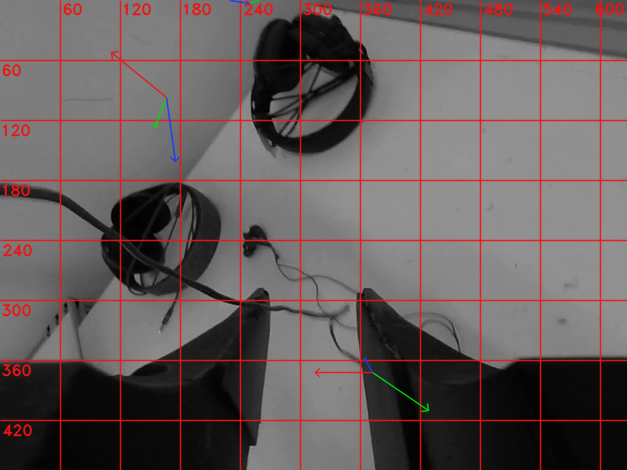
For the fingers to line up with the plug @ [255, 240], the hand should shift 0.075m left.
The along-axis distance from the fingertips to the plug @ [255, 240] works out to 0.237m.
